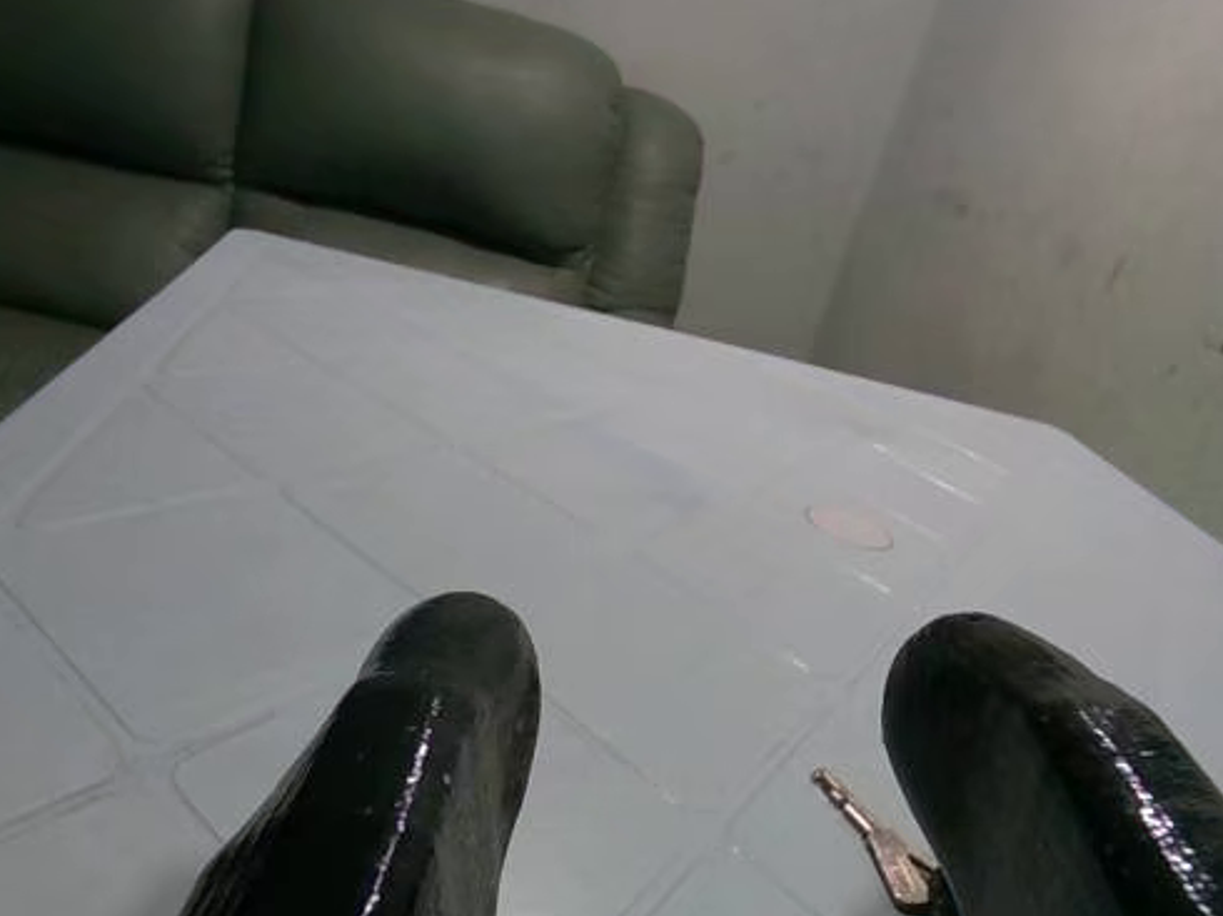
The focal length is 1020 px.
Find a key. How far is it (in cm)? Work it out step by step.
Position in the image: (909, 877)
Edge pixels: (816, 788), (935, 906)
Apparent span = √((935 − 816)² + (906 − 788)²) = 168 px
Physical span ≈ 5.0 cm
Depth = focal length × physical span / apparent span = 1020 × 5.0 / 168 = 30.4 cm
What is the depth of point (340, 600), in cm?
33.6
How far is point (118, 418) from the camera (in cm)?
41.3
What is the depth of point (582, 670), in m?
0.34
